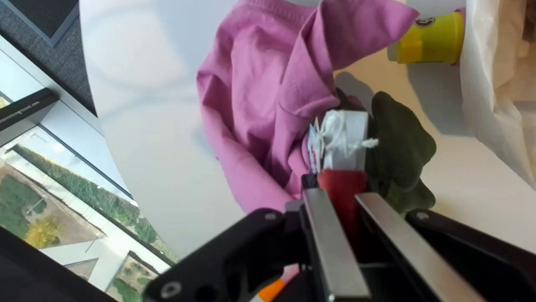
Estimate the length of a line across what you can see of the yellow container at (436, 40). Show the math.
Real size ≈ 3.9 cm
Opposite edges: (426, 17), (426, 62)
Size in pixels = 62 - 17 = 45 px
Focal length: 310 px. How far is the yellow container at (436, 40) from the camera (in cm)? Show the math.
Depth = focal length · real size / size in pixels = 310 · 3.9 / 45 = 26.9 cm
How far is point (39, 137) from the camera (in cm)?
134.5
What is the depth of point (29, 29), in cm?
114.5
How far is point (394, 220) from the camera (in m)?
0.112
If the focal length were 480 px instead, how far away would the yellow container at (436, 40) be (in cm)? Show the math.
Depth = focal length · real size / size in pixels = 480 · 3.9 / 45 = 41.6 cm
